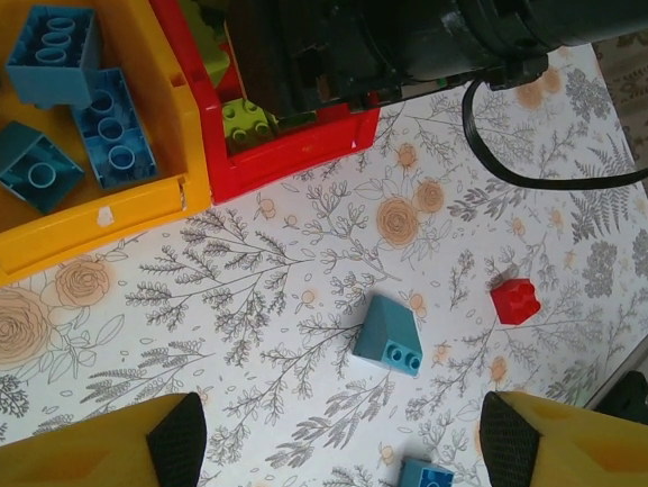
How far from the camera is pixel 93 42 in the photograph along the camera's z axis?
0.232m

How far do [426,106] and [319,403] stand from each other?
0.254 meters

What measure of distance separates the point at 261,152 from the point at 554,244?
32.0cm

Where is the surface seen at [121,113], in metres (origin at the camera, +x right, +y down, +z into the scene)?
(-0.113, -0.073, 0.247)

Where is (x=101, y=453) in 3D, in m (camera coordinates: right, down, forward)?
(-0.035, 0.033, 0.069)

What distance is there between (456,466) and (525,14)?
0.339 m

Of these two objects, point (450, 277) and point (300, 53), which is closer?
point (300, 53)

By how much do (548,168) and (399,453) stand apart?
1.017 ft

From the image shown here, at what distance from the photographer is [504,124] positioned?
413 millimetres

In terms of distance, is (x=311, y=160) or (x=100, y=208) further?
(x=311, y=160)

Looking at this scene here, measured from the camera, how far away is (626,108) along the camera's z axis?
55.2 cm

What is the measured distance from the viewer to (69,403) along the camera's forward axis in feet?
0.787

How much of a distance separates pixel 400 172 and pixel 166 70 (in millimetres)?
201

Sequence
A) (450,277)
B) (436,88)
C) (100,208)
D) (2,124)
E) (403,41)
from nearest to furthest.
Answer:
(403,41) → (436,88) → (100,208) → (2,124) → (450,277)

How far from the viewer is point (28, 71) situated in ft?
0.660

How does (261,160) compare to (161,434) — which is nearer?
(161,434)

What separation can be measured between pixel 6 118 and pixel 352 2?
7.95 inches

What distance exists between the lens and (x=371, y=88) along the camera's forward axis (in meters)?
0.158

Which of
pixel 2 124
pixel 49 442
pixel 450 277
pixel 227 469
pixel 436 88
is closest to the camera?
pixel 49 442

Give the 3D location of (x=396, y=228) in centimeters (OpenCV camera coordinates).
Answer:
(5.8, -1.2, 34.6)

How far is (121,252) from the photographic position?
26.0cm

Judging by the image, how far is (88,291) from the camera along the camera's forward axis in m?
0.250

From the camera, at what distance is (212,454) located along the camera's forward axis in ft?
0.882
